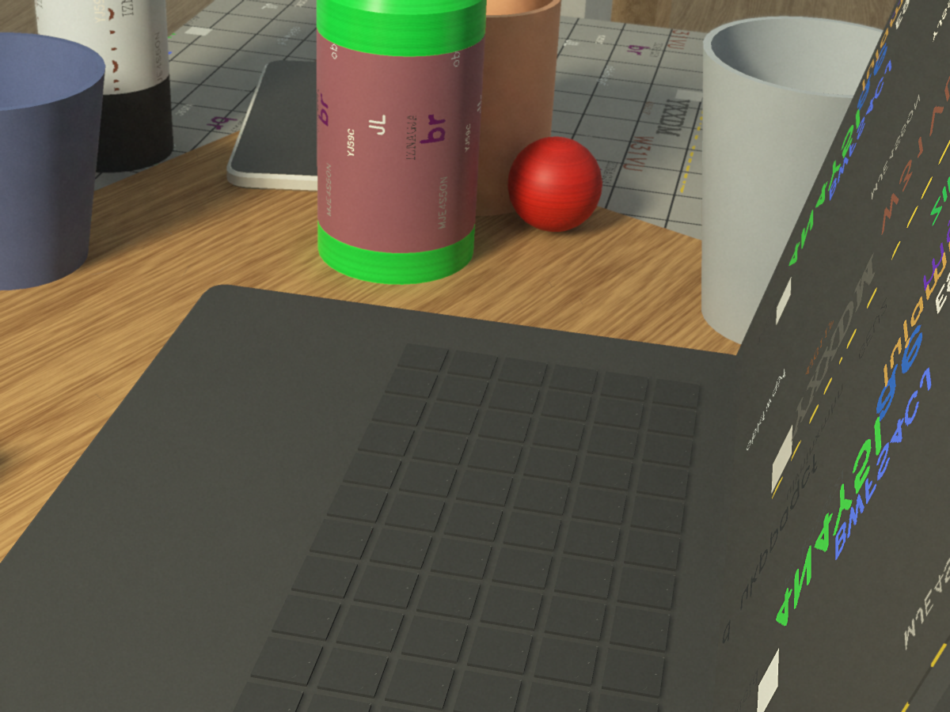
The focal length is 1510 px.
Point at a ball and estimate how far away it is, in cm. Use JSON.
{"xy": [555, 183], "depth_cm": 66.4}
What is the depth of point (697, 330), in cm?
61.9
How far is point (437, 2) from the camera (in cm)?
58.4
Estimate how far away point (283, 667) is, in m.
0.418
